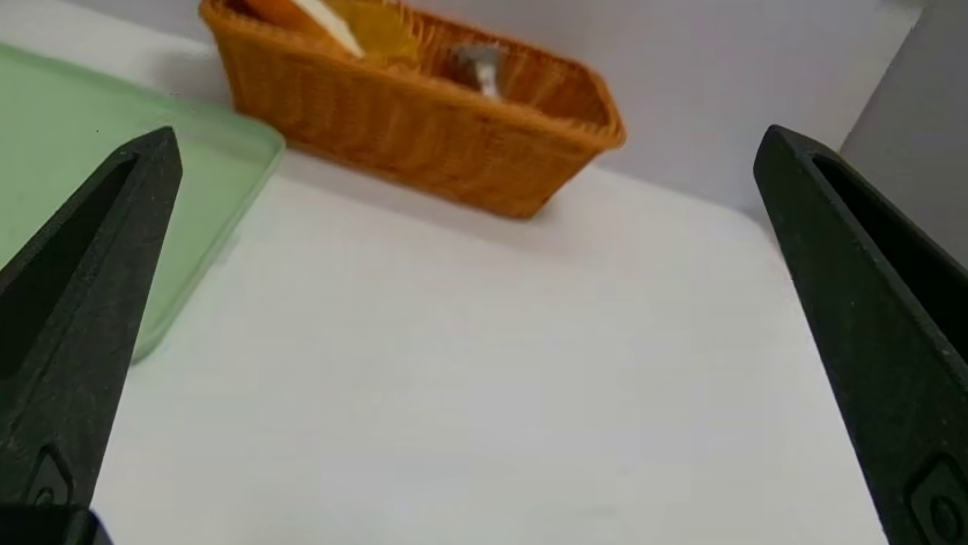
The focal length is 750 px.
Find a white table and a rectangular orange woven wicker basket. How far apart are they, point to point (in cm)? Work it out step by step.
White table: at (464, 410), depth ≈ 34.2 cm
Rectangular orange woven wicker basket: at (406, 110), depth ≈ 48.3 cm
Offset across the image ≈ 15.2 cm
Depth offset = 48.3 - 34.2 = 14.1 cm
Distance = √(offset across the image² + depth offset²) = √(15.2² + 14.1²) = 20.7 cm
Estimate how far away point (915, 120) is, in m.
0.763
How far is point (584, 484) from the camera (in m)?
0.321
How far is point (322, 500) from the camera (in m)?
0.276
